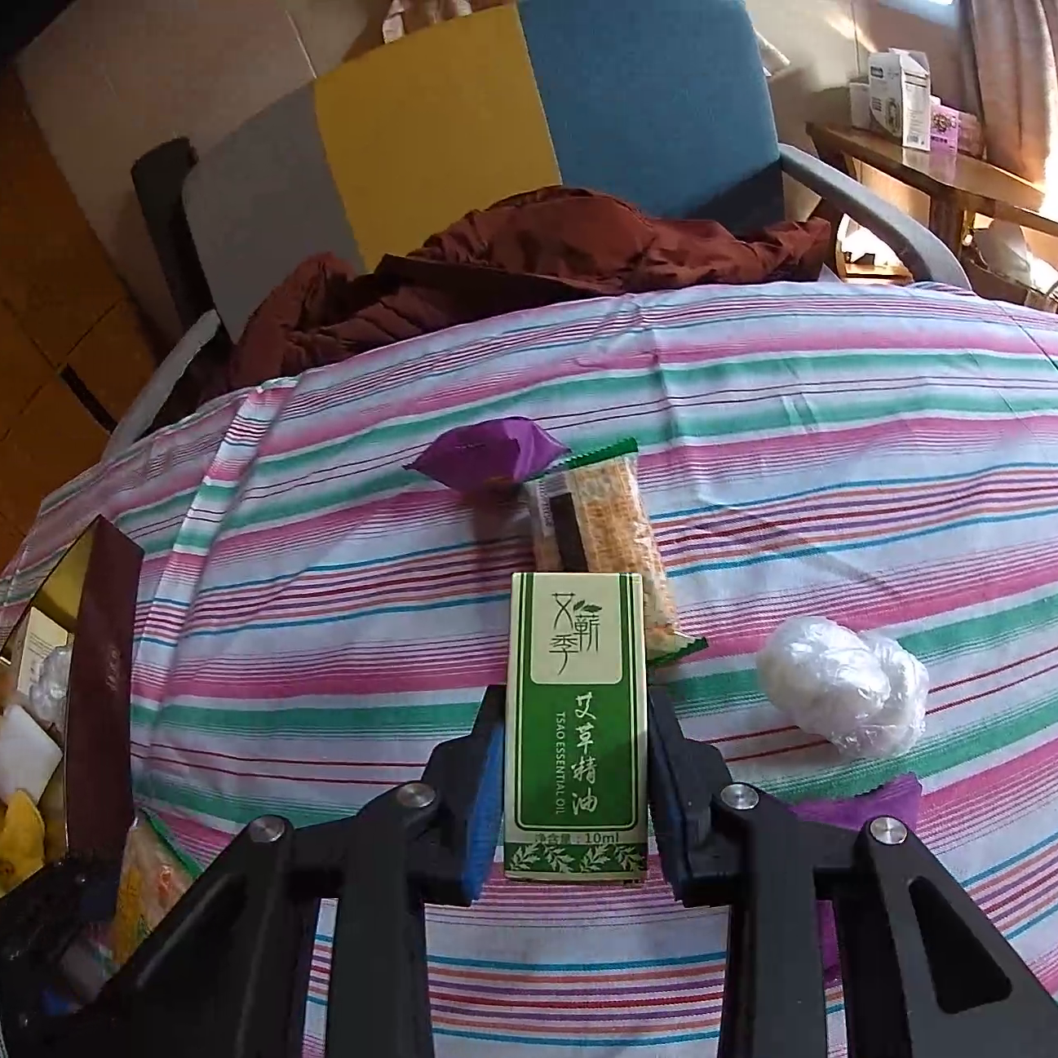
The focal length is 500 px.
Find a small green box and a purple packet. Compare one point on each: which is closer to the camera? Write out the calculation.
Small green box: at (577, 695), depth ≈ 10.2 cm
Purple packet: at (487, 455), depth ≈ 21.1 cm
Depths: 10.2 < 21.1
Closer: small green box
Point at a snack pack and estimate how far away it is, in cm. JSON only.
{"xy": [591, 522], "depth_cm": 20.2}
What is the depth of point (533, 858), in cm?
9.0
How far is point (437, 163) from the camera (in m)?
0.600
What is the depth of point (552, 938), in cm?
13.6
